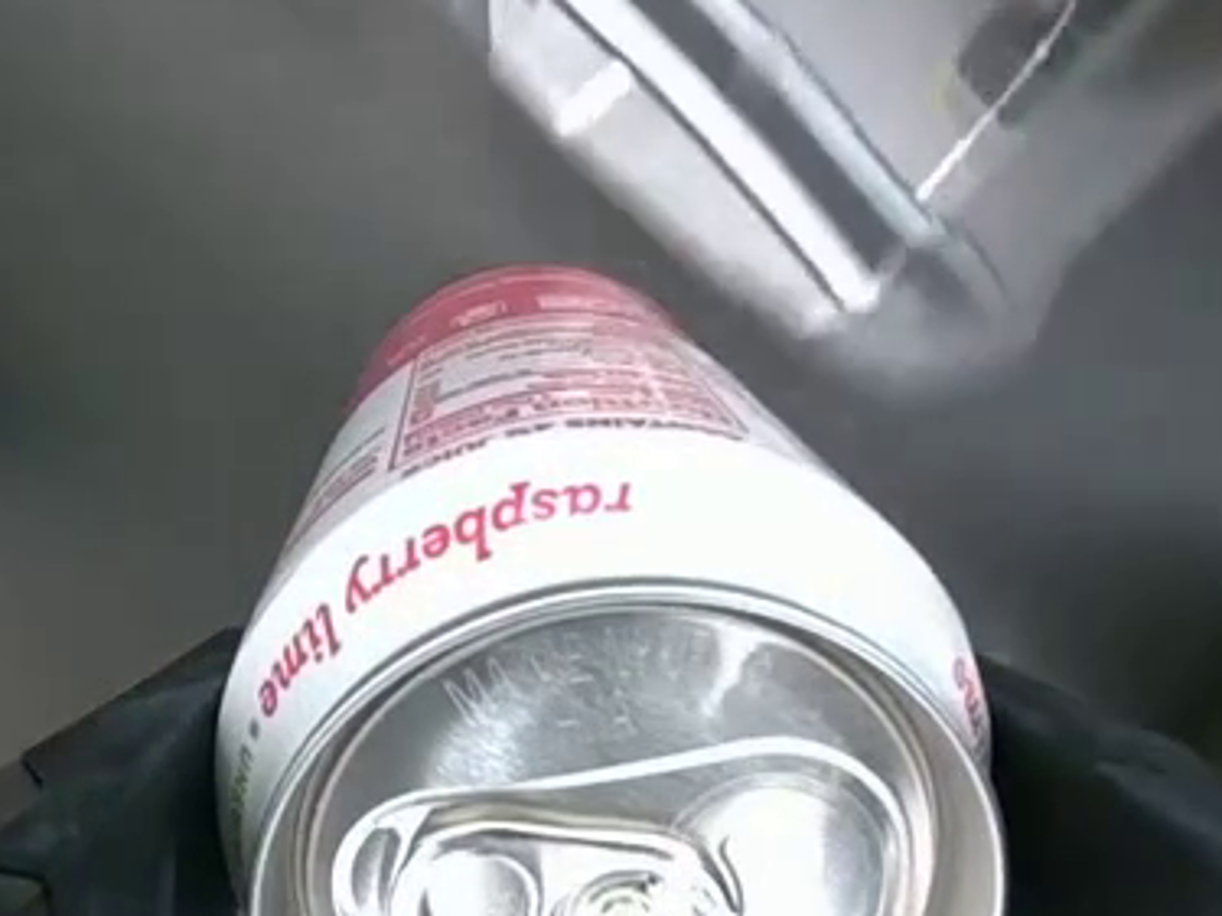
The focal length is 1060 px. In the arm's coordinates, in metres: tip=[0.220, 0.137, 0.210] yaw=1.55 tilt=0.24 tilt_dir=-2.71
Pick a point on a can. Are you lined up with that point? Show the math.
Can: pixel (607, 810)
Spot straight below the gripper: (594, 666)
Gap right in the picture ≈ 0.002 m
Gap up in the picture ≈ -0.005 m
Picture right, in the arm's axes = (cos(yaw), sin(yaw)) = (cos(1.55), sin(1.55)) = (0.021, 1.000)
Picture up, in the arm's axes = (-sin(yaw), cos(yaw)) = (-1.000, 0.021)
Move = gap right · picture right + gap up · picture up = 0.002 · (0.021, 1.000) + (-0.005) · (-1.000, 0.021) = (0.005, 0.002) m
Target = tip + move = (0.220, 0.137) + (0.005, 0.002) = (0.225, 0.139) m
Length of the move = √(0.005² + 0.002²) = 0.005 m
Lined up (within 0.02 m)? 0.005 < 0.02, so yes
